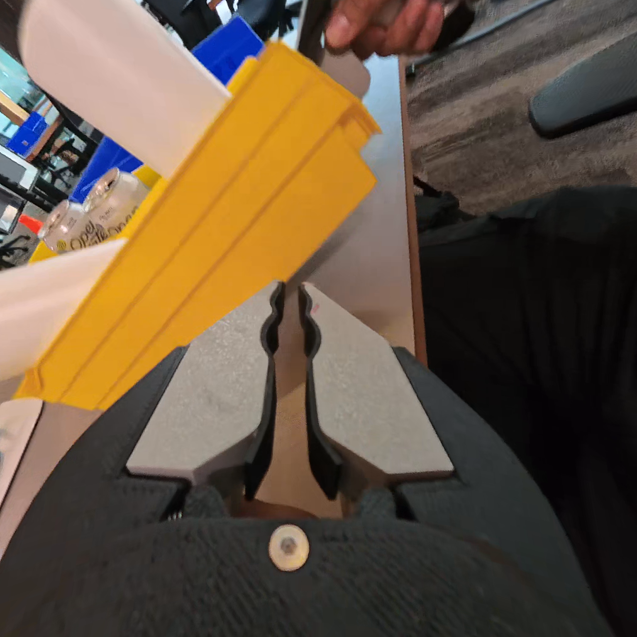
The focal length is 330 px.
> quick check: pixel 130,57 or pixel 577,395 closer to cam?
pixel 130,57
> quick check: pixel 551,462 or pixel 436,101 closer to cam?
pixel 551,462
> quick check: pixel 323,190 or pixel 402,353 closer to cam?
pixel 402,353
